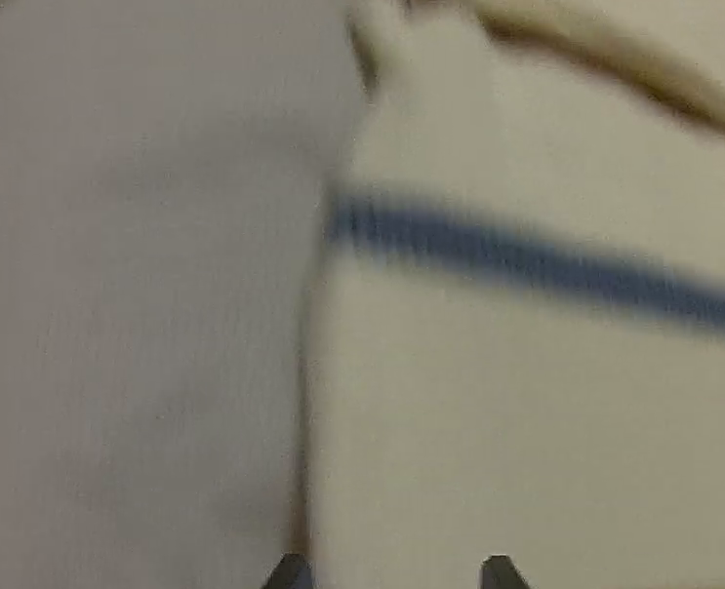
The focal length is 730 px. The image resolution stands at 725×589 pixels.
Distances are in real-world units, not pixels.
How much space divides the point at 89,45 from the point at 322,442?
0.174m

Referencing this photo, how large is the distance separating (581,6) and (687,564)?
0.242 m

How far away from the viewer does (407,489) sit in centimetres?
20.0

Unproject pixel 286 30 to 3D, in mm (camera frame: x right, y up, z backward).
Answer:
(-30, 104, -277)

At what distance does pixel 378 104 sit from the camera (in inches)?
10.02

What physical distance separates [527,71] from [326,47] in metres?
0.082

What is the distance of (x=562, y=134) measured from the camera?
0.279 meters

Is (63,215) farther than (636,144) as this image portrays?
No

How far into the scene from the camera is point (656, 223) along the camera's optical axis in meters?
0.271

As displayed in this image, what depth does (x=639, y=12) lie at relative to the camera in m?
0.336

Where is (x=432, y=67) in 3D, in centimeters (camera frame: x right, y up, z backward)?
(2.6, 8.7, -27.3)

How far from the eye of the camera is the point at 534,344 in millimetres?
231

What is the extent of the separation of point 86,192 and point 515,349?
0.484 ft

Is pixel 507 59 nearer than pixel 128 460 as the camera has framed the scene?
No

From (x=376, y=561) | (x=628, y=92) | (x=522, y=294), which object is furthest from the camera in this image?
(x=628, y=92)

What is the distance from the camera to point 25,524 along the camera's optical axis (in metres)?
0.183

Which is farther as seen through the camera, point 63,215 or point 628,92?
point 628,92

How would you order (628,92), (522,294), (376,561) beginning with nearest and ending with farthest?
(376,561) → (522,294) → (628,92)

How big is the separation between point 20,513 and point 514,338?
0.158m

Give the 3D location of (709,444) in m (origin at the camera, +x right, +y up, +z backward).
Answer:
(0.121, -0.050, -0.234)

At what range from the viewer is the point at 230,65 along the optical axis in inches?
10.39

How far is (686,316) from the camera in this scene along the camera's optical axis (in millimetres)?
255

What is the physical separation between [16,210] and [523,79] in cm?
19.7
